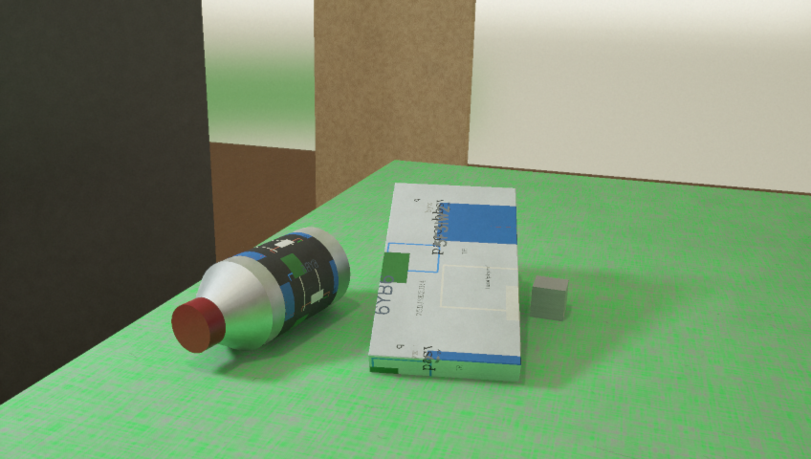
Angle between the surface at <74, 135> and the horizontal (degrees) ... 90°
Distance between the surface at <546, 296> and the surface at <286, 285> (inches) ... 7.3 in
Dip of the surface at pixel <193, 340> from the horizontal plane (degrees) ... 90°
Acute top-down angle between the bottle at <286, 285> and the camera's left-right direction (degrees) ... 61°
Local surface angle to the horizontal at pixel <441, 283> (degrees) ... 27°
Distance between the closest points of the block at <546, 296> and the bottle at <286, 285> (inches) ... 5.1 in
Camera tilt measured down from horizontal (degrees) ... 17°
